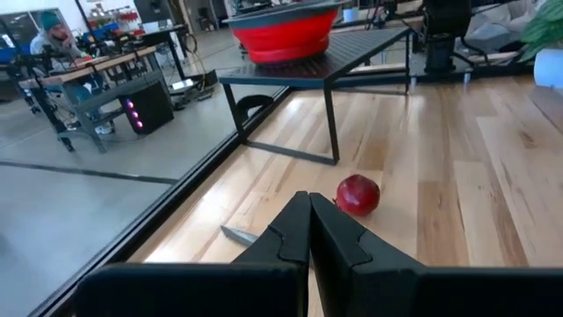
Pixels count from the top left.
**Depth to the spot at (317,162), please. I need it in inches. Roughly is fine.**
18

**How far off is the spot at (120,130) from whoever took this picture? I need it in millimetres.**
3583

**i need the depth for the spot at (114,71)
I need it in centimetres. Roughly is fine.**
332

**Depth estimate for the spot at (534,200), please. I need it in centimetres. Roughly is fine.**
30

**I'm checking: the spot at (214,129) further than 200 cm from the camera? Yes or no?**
Yes.

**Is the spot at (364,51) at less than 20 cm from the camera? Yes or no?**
No.

